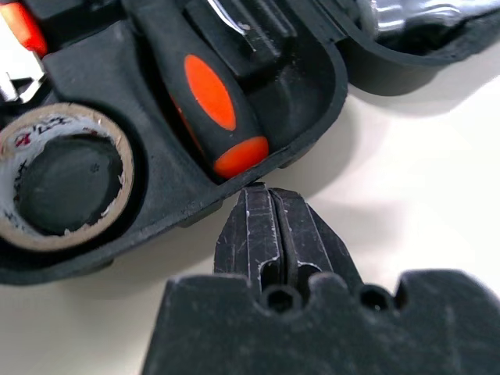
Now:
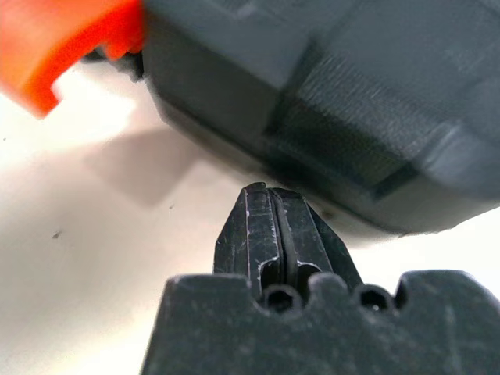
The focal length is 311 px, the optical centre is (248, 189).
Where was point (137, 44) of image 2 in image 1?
moved
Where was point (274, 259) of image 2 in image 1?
on the gripper
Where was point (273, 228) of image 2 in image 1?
on the gripper
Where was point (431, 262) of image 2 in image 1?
hidden
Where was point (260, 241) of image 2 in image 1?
on the gripper
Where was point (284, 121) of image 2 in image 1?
moved
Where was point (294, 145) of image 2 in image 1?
moved
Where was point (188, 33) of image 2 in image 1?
moved
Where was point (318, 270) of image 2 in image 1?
on the gripper
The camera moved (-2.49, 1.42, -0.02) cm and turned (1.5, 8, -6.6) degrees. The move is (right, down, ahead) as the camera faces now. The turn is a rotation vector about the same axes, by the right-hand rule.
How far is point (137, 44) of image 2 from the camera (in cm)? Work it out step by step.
Same point in image 1: it moved, so can't triangulate
Depth by eye ≈ 7.3 cm
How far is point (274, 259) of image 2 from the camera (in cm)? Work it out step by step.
Same point in image 1: it moves with the camera, so can't triangulate
Depth by eye ≈ 6.2 cm
